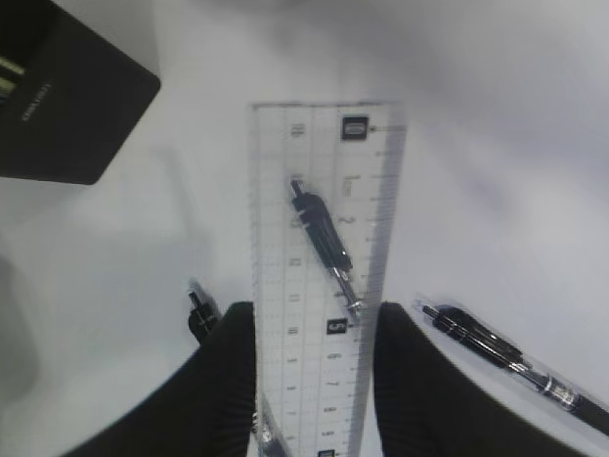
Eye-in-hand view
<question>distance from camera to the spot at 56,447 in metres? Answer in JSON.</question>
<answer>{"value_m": 0.291}</answer>
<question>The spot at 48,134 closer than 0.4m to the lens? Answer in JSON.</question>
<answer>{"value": true}</answer>
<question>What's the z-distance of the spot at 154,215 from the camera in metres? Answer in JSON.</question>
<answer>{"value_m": 0.279}</answer>
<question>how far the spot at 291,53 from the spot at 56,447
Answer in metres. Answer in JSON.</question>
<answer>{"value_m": 0.268}</answer>
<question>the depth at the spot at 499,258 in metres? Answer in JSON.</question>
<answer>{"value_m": 0.268}</answer>
